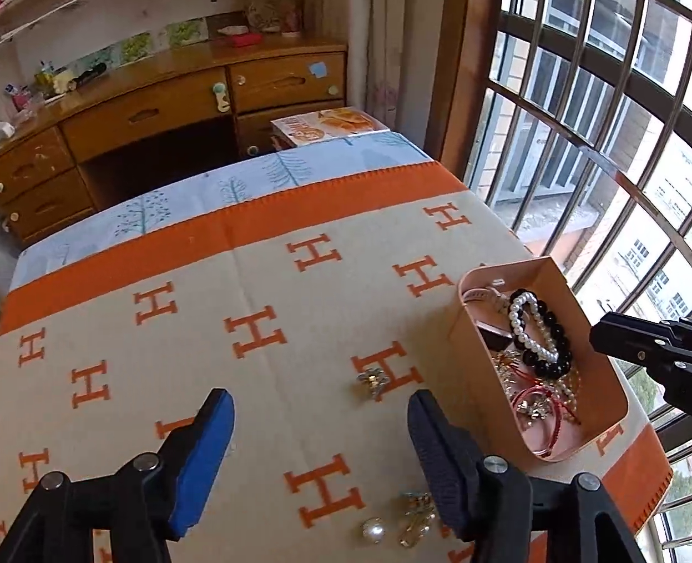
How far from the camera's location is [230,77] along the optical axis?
2.526ft

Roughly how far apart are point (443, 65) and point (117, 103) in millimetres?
854

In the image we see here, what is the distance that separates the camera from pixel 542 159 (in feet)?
2.164

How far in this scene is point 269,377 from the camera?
0.266 m

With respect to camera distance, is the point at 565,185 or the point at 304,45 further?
the point at 565,185

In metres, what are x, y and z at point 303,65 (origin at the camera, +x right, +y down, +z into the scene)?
(-0.106, -0.613, 0.823)

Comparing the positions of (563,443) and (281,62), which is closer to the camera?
(563,443)

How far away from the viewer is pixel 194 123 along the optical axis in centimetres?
82.4

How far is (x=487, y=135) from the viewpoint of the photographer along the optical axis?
0.853 m

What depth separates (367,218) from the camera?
39.5 centimetres

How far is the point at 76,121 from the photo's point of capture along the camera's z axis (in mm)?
642

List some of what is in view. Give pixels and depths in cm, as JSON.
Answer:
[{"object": "pink box", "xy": [471, 367], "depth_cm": 26.1}, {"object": "flower brooch", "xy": [373, 380], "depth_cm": 25.8}, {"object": "pearl earring", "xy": [373, 531], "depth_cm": 19.2}]

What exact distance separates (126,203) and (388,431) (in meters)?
0.458

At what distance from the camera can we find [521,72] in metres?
0.700

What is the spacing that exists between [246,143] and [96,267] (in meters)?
0.721

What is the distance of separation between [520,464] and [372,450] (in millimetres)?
116

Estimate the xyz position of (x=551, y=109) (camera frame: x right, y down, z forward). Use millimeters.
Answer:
(468, -394, 596)
